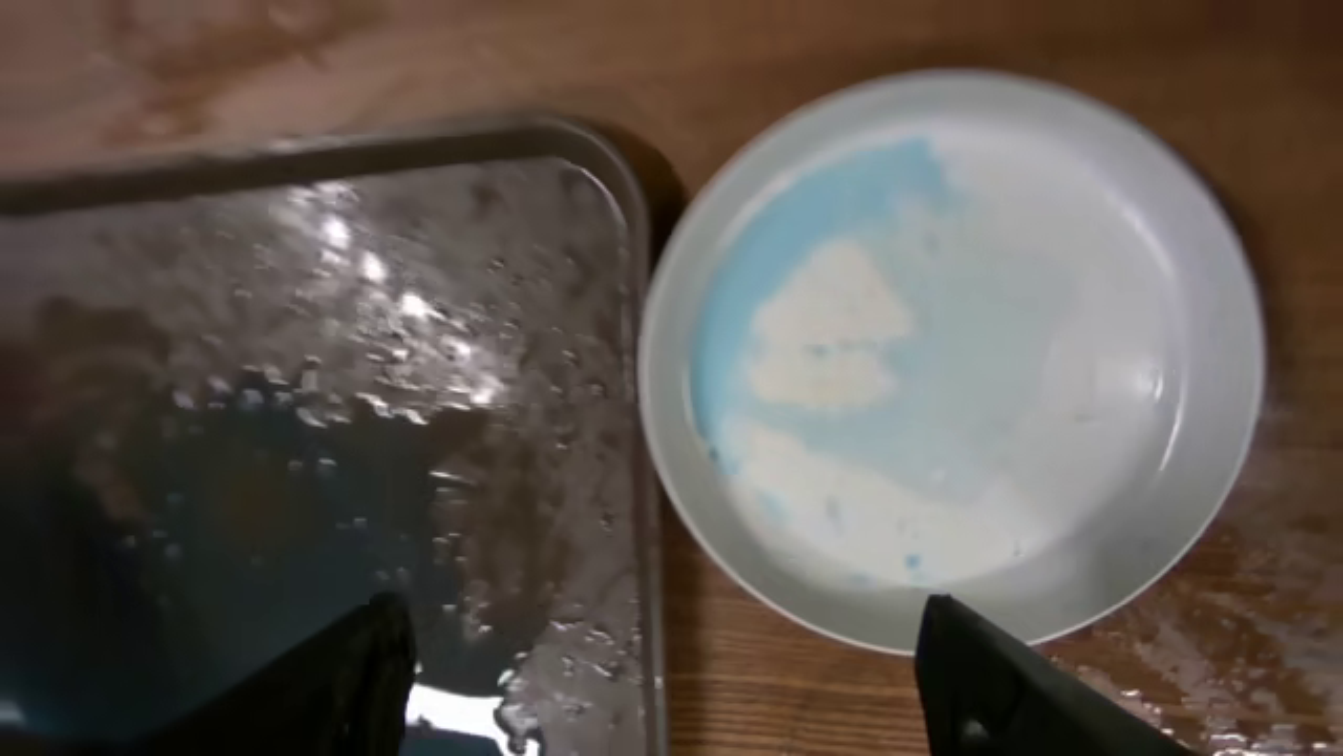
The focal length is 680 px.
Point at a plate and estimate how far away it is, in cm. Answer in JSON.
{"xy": [953, 339], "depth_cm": 23.5}
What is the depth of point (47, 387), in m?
0.339
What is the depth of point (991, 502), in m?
0.235
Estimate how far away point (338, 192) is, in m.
0.292
